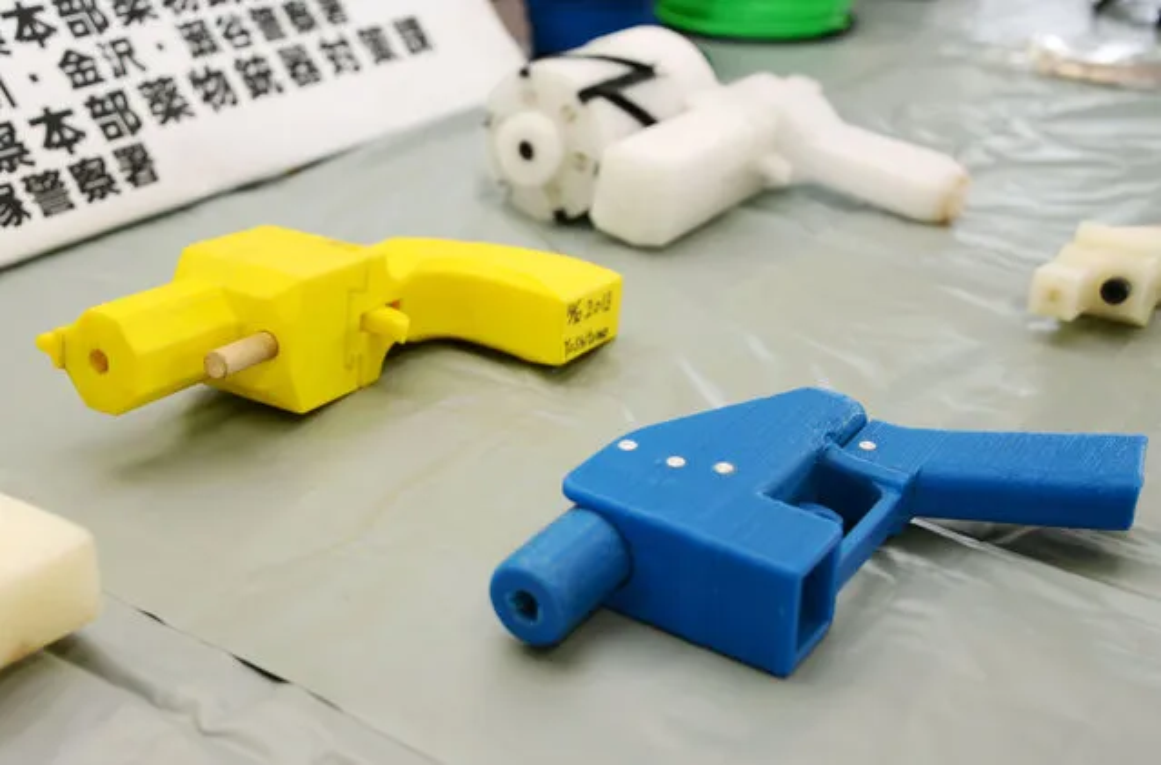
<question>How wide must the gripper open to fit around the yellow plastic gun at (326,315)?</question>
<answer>Just about 5.5 centimeters.</answer>
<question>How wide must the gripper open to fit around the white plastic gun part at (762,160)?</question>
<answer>Just about 5.2 centimeters.</answer>
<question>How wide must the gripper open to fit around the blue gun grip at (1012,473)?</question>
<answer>Just about 2.7 centimeters.</answer>
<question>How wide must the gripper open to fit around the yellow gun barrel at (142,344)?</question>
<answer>Just about 3.5 centimeters.</answer>
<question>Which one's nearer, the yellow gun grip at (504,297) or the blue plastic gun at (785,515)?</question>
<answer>The blue plastic gun, I think.</answer>
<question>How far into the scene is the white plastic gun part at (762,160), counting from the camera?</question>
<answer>It's about 85.9 centimeters away.</answer>
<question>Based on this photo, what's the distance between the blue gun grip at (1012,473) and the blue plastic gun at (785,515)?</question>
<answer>My estimate is 8.4 centimeters.</answer>
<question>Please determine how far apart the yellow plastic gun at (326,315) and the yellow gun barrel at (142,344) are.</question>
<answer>It's about 6.5 centimeters.</answer>
